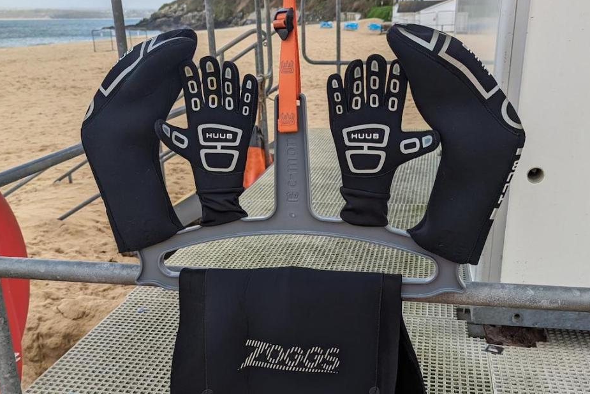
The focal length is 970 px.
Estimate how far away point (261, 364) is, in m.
1.57
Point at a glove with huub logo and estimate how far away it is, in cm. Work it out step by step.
Position in the image: (371, 136)
Opposite edges: (371, 225), (372, 55)
Size in pixels = sqrt((372 - 371)^2 + (225 - 55)^2) = 170 px
True size: about 24.0 cm
Depth = focal length * true size / size in pixels = 970 * 24.0 / 170 = 136.9 cm
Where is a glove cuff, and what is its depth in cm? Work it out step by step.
Position in the image: (364, 207)
Opposite edges: (345, 202), (387, 214)
Size in pixels = sqrt((387 - 345)^2 + (214 - 202)^2) = 44 px
True size: about 6.4 cm
Depth = focal length * true size / size in pixels = 970 * 6.4 / 44 = 141.1 cm
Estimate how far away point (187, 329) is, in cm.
158.2
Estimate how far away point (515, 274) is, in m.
2.31
